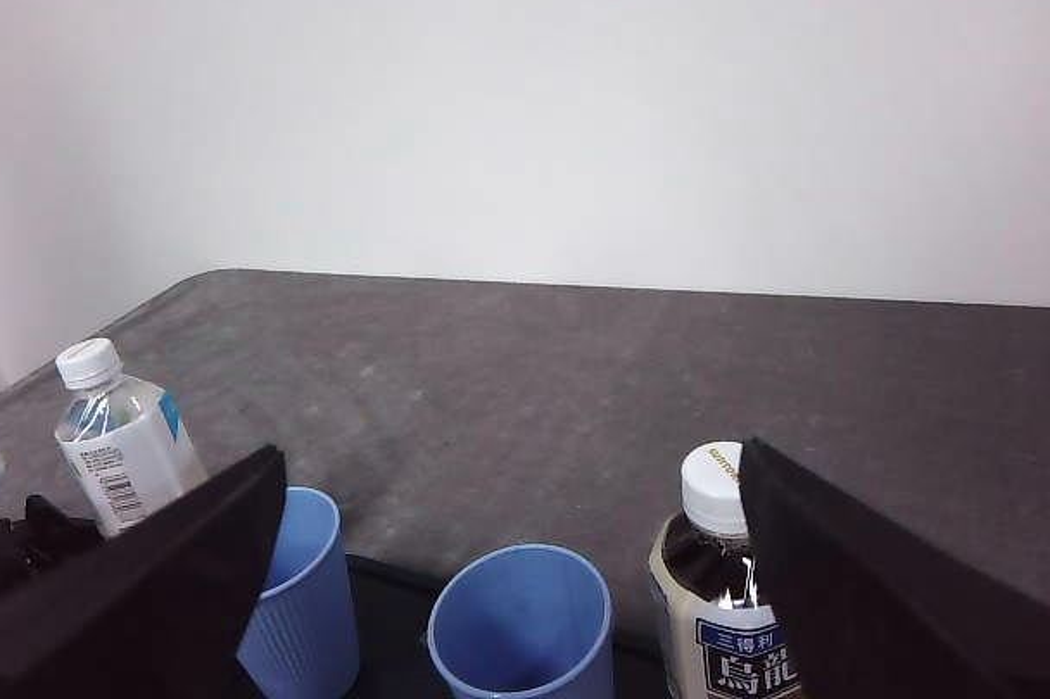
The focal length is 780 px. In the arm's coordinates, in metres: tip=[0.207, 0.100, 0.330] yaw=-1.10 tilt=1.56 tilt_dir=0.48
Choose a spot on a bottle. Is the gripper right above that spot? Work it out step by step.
Bottle: at (126, 447)
Going straight down, the gripper lands: below the image
Gap right in the image ≈ -0.247 m
Gap up in the image ≈ 0.268 m
Image right, in the arm's axes = (cos(yaw), sin(yaw)) = (cos(-1.10), sin(-1.10)) = (0.454, -0.891)
Image up, in the arm's axes = (-sin(yaw), cos(yaw)) = (0.891, 0.454)
Move = gap right × image right + gap up × image up = -0.247 × (0.454, -0.891) + 0.268 × (0.891, 0.454) = (0.127, 0.342) m
Goal = tip + move = (0.207, 0.100) + (0.127, 0.342) = (0.334, 0.442) m
Length of the move = √(0.127² + 0.342²) = 0.365 m
Lined up (within 0.02 m)? 0.365 ≥ 0.02, so no
